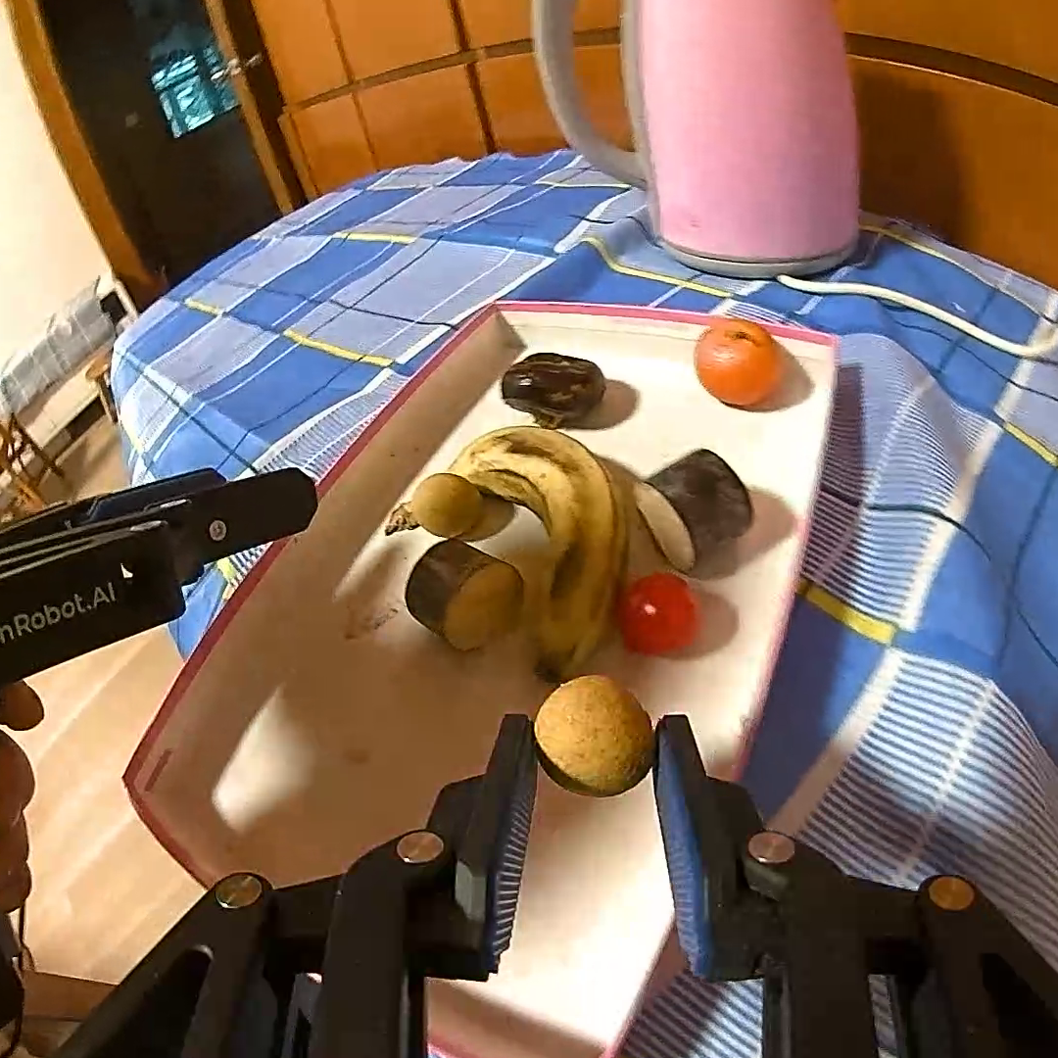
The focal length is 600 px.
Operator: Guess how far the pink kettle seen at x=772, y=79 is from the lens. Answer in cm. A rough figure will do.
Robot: Depth: 24cm.
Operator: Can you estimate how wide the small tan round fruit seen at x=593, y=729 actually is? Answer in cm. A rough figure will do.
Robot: About 2cm across.
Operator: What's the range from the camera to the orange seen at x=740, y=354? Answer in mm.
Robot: Close to 239mm.
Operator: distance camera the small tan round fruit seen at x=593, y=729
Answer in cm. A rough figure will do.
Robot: It's about 11cm away.
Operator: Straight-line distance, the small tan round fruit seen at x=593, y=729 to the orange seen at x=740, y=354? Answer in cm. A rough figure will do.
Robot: approx 19cm
